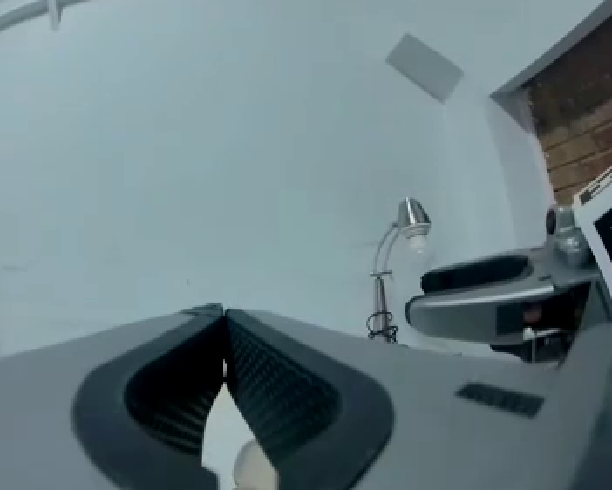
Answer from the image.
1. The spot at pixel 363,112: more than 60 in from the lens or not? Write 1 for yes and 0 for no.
0
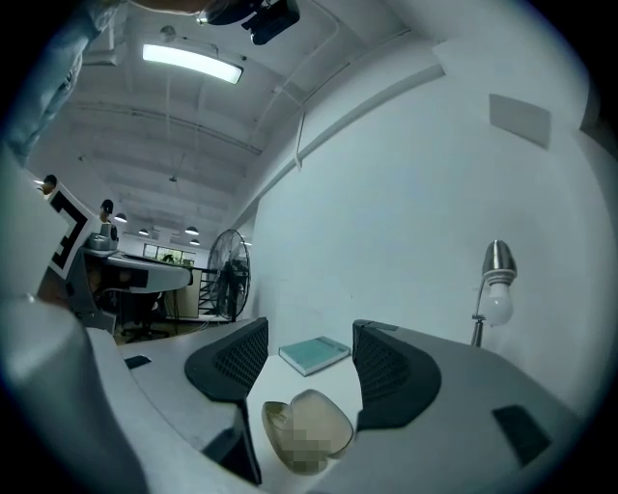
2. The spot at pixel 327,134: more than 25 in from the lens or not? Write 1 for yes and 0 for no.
1
